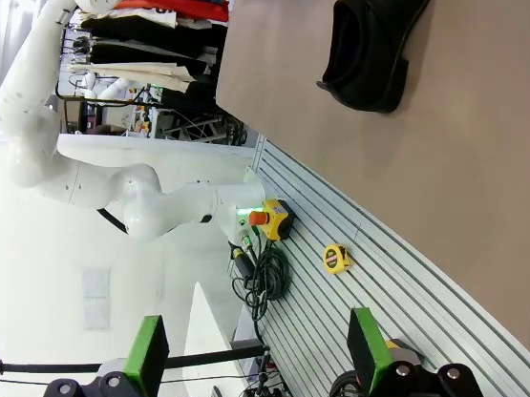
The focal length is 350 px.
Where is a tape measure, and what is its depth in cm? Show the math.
Location: (337, 261)
Edges: (331, 244), (340, 272)
Span in pixels = sqrt((340 - 331)^2 + (272 - 244)^2) = 29 px
Actual span: about 5.9 cm
Depth = focal length * actual span / span in pixels = 350 * 5.9 / 29 = 71.2 cm
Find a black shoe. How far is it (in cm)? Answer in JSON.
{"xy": [377, 16], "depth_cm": 31.3}
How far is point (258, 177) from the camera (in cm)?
104.3
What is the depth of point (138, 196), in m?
0.826
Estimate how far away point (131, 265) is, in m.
2.066
